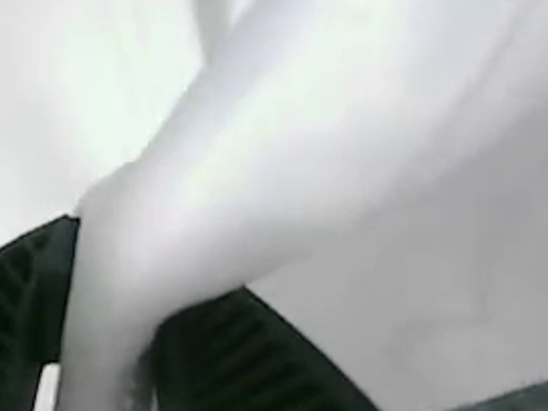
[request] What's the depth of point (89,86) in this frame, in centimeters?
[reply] 18.6 centimeters
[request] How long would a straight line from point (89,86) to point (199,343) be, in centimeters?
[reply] 9.0 centimeters
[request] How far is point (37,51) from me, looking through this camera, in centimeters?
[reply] 18.2 centimeters
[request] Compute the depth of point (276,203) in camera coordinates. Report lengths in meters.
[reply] 0.133 meters
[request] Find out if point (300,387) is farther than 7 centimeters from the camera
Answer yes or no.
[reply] Yes
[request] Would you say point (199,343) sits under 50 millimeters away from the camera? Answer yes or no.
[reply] No
